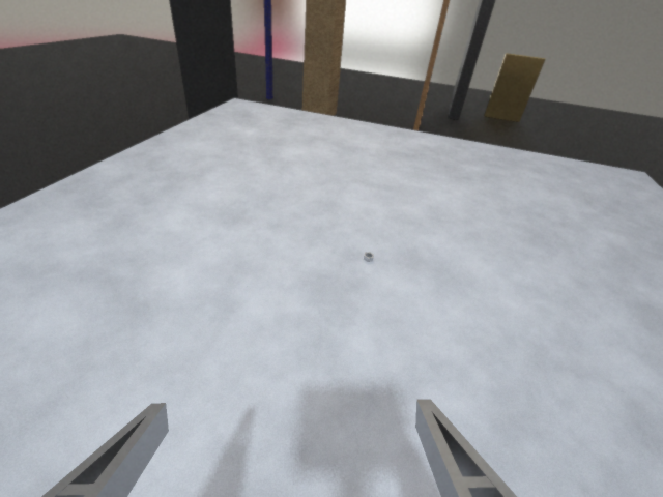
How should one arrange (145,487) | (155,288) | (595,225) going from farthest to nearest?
1. (595,225)
2. (155,288)
3. (145,487)

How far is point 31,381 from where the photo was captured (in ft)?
0.731

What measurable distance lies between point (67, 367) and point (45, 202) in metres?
0.242

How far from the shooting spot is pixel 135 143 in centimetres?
207.9

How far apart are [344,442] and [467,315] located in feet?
0.515

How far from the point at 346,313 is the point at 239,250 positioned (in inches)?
5.10

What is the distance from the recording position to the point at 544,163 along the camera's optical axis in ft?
1.988

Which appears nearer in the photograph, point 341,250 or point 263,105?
point 341,250

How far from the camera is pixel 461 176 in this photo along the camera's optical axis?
20.90 inches

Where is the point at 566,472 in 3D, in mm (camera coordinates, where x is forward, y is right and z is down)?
(207, 142, 135)

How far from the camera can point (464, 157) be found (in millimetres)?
593

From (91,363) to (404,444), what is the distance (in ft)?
0.706

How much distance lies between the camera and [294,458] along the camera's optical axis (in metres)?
0.201

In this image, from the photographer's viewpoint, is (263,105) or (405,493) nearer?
(405,493)

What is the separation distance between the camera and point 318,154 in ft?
1.802

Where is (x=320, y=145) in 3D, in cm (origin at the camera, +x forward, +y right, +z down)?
(58.1, -1.8, -17.4)

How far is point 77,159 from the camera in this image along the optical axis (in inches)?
72.81
